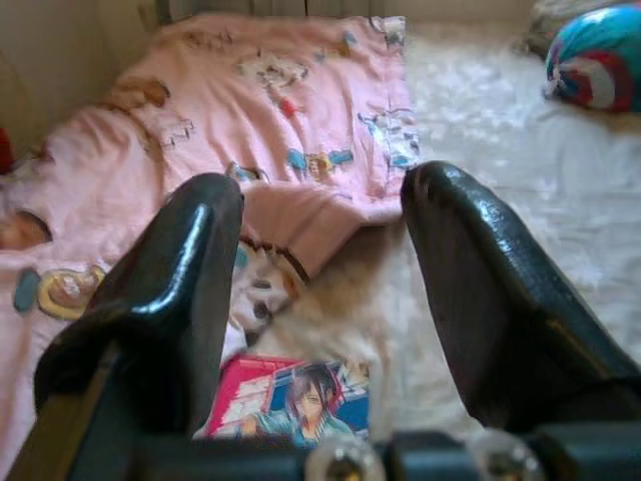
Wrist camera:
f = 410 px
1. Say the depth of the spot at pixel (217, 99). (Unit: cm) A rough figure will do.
The camera is separated from the spot at pixel (217, 99) by 83 cm.
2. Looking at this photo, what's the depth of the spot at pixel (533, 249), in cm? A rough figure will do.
The spot at pixel (533, 249) appears at a camera distance of 6 cm.
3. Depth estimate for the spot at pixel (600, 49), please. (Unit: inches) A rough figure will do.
From the lens, the spot at pixel (600, 49) is about 30 in away.
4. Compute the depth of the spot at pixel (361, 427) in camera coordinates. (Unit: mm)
The distance between the lens and the spot at pixel (361, 427) is 370 mm.
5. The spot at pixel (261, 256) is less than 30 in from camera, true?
Yes.
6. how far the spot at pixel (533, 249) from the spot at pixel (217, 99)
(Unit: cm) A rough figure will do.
The spot at pixel (217, 99) lies at a distance from the spot at pixel (533, 249) of about 86 cm.
